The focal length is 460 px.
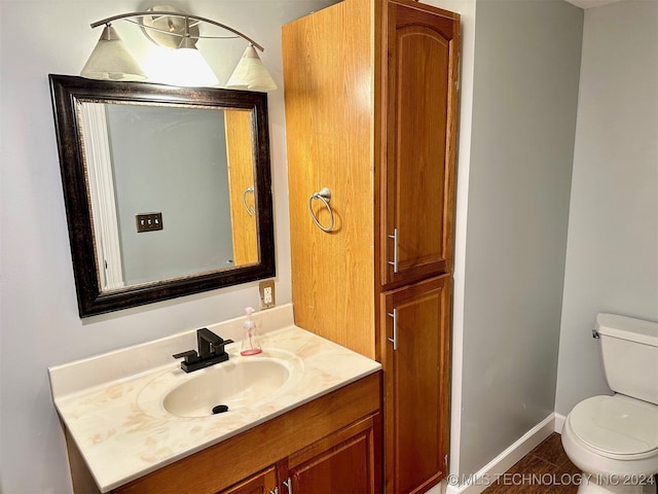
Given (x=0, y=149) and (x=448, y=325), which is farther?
(x=448, y=325)

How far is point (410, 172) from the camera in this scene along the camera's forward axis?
164 centimetres

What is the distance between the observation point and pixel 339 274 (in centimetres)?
174

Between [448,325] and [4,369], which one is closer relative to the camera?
[4,369]

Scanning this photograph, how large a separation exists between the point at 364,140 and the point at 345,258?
439mm

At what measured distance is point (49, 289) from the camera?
4.60ft

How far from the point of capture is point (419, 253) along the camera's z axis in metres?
1.73

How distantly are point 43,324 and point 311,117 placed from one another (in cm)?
114

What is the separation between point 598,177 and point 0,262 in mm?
2510

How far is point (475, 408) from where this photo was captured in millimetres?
2037

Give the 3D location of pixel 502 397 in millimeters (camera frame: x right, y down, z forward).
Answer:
(829, 721, 2178)

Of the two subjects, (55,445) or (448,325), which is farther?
(448,325)

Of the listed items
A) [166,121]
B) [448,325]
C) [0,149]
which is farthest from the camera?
[448,325]

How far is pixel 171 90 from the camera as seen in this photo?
1546 mm

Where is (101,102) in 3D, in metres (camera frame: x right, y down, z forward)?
(-0.71, -0.45, 1.42)

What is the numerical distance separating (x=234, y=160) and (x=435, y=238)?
835 mm

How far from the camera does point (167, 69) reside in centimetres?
152

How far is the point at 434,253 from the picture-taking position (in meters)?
1.79

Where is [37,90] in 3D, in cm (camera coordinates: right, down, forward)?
(-84, -45, 132)

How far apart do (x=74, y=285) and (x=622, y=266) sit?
7.88 ft

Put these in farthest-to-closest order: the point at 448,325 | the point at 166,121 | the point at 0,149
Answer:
the point at 448,325 > the point at 166,121 > the point at 0,149

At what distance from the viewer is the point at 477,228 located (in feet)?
6.08

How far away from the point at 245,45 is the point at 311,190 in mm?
596
